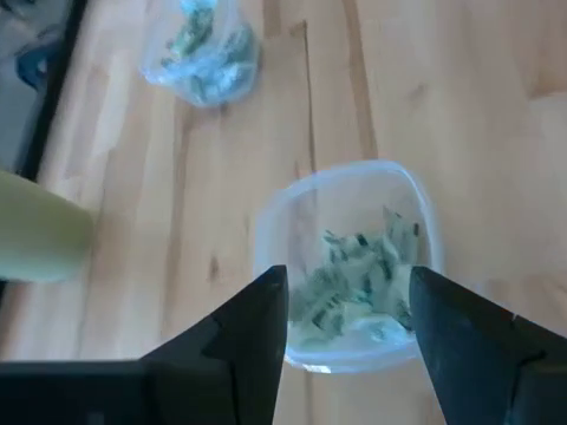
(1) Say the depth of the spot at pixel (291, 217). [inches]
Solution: Close to 9.7 inches.
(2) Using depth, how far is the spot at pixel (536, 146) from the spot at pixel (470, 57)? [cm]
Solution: It's about 7.4 centimetres.
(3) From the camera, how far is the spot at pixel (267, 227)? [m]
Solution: 0.250 metres.
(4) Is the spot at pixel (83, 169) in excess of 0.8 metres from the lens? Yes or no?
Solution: No
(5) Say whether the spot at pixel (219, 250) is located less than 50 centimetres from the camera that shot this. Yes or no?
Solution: Yes
